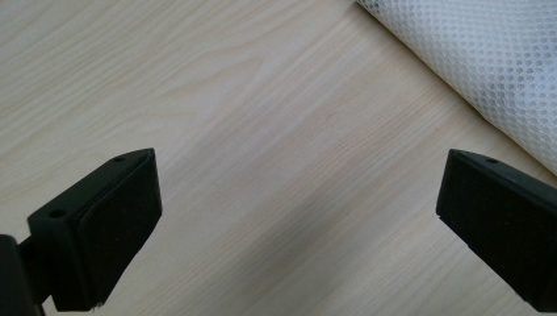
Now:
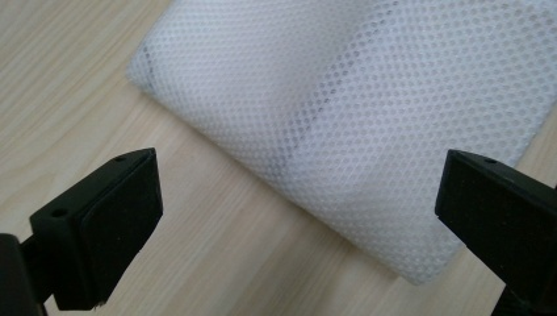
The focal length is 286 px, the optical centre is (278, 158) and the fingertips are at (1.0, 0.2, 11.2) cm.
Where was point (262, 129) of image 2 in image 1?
[484, 55]
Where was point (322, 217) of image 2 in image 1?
[531, 148]
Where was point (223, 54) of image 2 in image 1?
out of view
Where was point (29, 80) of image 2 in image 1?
out of view
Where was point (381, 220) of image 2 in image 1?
out of view
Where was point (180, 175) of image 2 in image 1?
[381, 85]
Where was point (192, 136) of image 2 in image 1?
[400, 51]
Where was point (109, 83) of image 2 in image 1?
out of view
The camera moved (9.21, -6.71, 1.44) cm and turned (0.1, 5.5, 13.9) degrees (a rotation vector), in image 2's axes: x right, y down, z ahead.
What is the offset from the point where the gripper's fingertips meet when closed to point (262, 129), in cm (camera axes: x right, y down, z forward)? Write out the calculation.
Same point in image 1: (484, 55)
Lens distortion: small
With the camera's turn undone = (484, 55) rotated by (-0.1, -5.5, -13.9) degrees = (417, 21)
Disparity in x = 417 − 262 = 155 px
Pixels from centre = 417 − 278 = 139 px
Depth = (focal length × move right − pixels from centre × move ahead) / disparity = (286 × 9.21 − 139 × 1.44) / 155 = (2634.06 − 200.16) / 155 = 2433.9 / 155 = 15.7 cm
Right of the camera = (x − centre x) × depth / focal length = (262 − 278) × 15.7 / 286 = -0.9 cm
Down from the camera = (y − centre y) × depth / focal length = (129 − 158) × 15.7 / 286 = -1.6 cm
From the fingertips = (right, down, depth) − fingertips = (-0.9, -1.6, 15.7) − (1.0, 0.2, 11.2) = (-1.9, -1.8, 4.5) cm
If I closed now, would that point be between the fingertips? no
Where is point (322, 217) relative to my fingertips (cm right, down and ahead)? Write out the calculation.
Same point in image 1: (531, 148)
Lens distortion: small
With the camera's turn undone = (531, 148) rotated by (-0.1, -5.5, -13.9) degrees = (477, 96)
Disparity in x = 477 − 322 = 155 px
Pixels from centre = 477 − 278 = 199 px
Depth = (focal length × move right − pixels from centre × move ahead) / disparity = (286 × 9.21 − 199 × 1.44) / 155 = (2634.06 − 286.56) / 155 = 2347.5 / 155 = 15.1 cm
Right of the camera = (x − centre x) × depth / focal length = (322 − 278) × 15.1 / 286 = 2.3 cm
Down from the camera = (y − centre y) × depth / focal length = (217 − 158) × 15.1 / 286 = 3.1 cm
From the fingertips = (right, down, depth) − fingertips = (2.3, 3.1, 15.1) − (1.0, 0.2, 11.2) = (1.3, 2.9, 3.9) cm
If I closed now, would that point be between the fingertips? no
